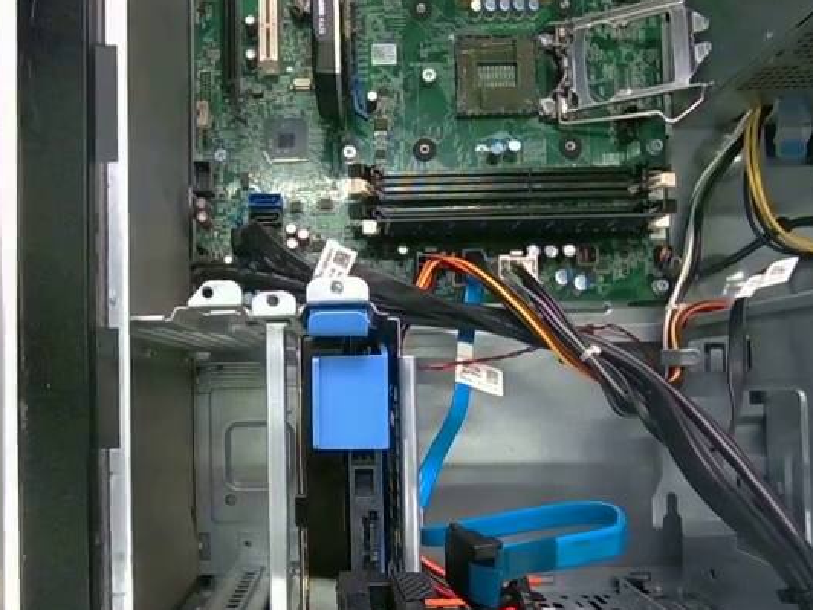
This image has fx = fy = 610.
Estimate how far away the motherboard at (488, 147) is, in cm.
31.6
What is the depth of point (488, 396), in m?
0.33
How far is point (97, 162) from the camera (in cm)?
16.1
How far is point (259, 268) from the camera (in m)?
0.28
